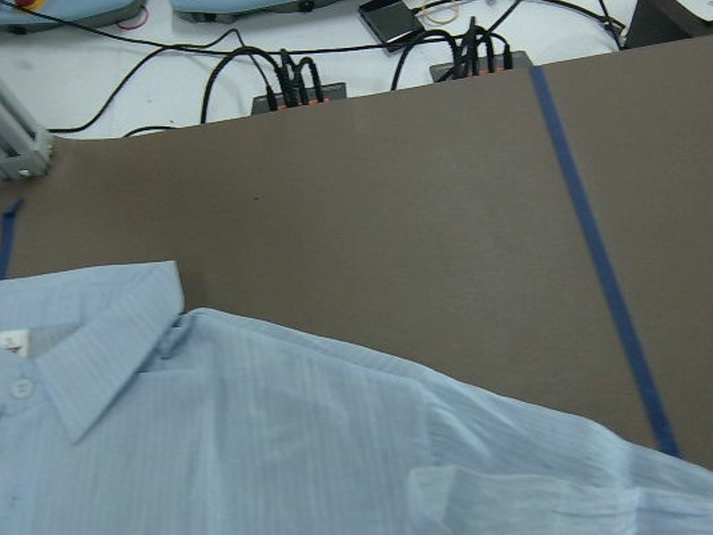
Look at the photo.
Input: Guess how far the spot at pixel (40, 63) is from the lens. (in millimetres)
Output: 709
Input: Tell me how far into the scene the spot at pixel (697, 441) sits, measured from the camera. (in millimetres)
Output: 318
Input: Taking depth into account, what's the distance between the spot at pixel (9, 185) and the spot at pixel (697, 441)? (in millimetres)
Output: 491
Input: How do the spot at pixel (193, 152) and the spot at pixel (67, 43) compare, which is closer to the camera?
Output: spot at pixel (193, 152)
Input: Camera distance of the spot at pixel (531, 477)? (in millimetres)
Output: 312
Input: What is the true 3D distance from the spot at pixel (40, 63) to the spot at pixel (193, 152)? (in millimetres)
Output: 373
